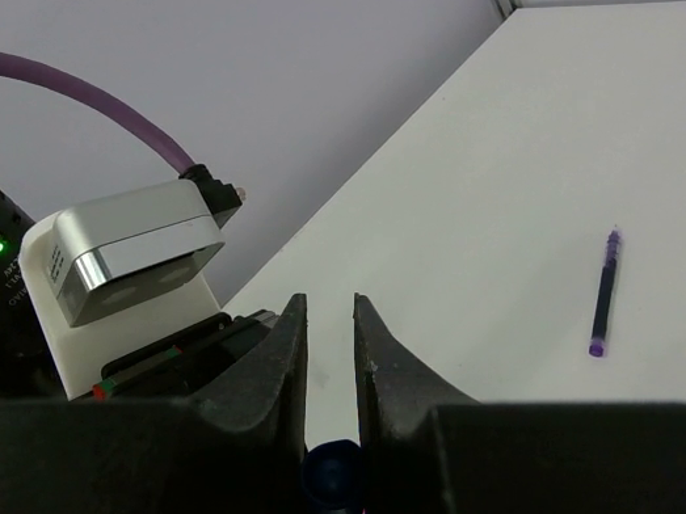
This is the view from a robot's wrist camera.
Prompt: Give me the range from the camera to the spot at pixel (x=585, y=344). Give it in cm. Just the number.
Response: 39.1

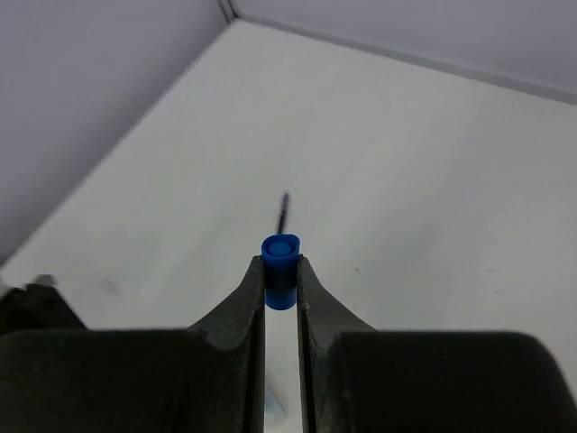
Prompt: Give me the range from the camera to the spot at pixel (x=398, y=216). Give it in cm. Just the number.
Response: 47.3

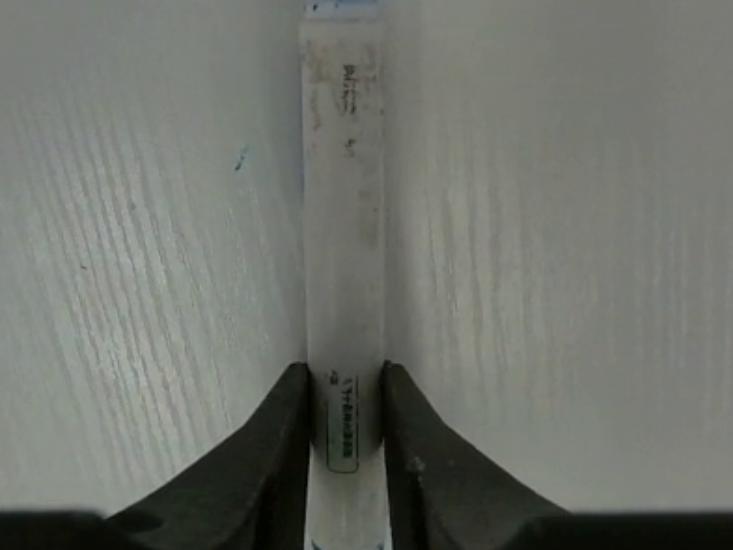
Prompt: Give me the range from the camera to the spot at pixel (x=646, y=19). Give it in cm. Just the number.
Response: 13.8

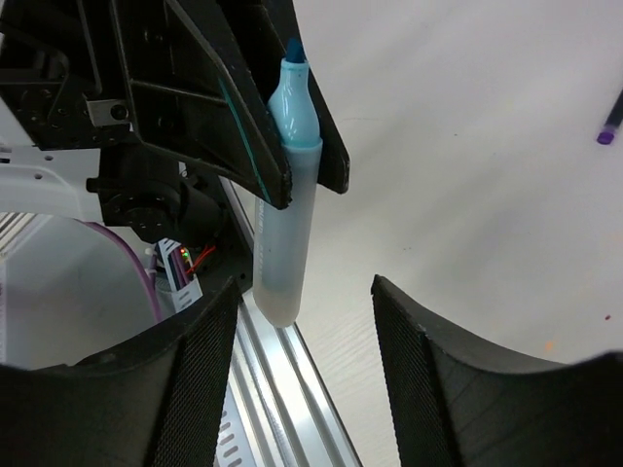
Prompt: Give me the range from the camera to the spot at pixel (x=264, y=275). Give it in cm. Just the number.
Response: 13.5

